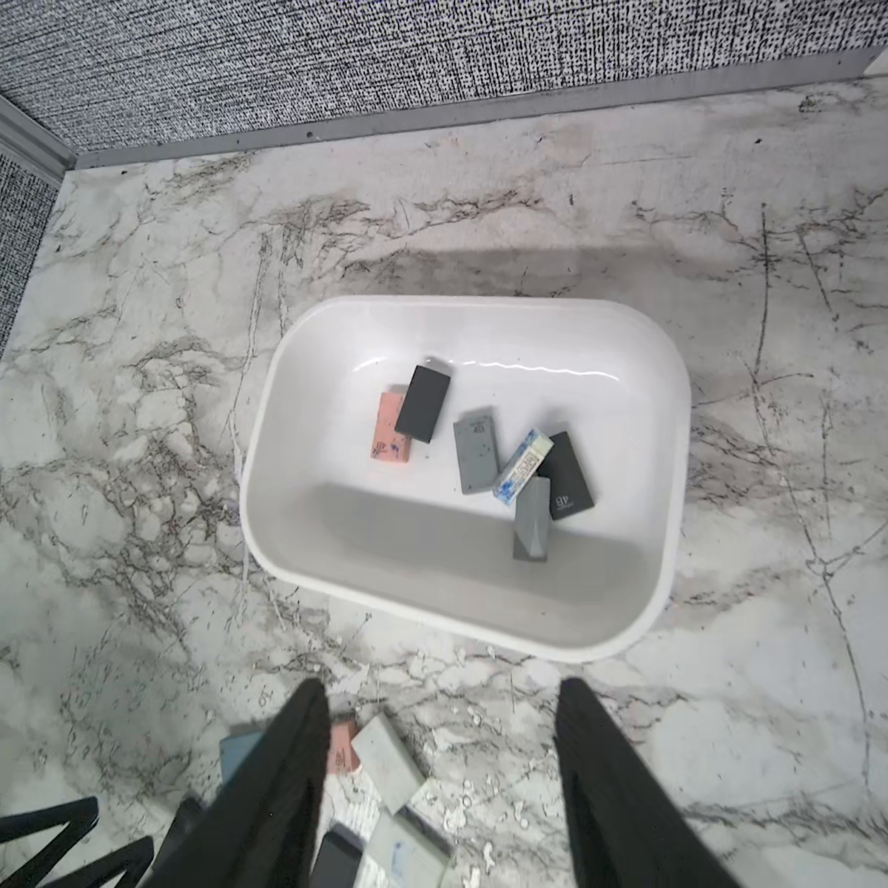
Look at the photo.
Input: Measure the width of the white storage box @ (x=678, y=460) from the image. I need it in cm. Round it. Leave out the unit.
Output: 17
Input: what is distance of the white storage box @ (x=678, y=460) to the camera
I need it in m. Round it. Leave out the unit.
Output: 0.22
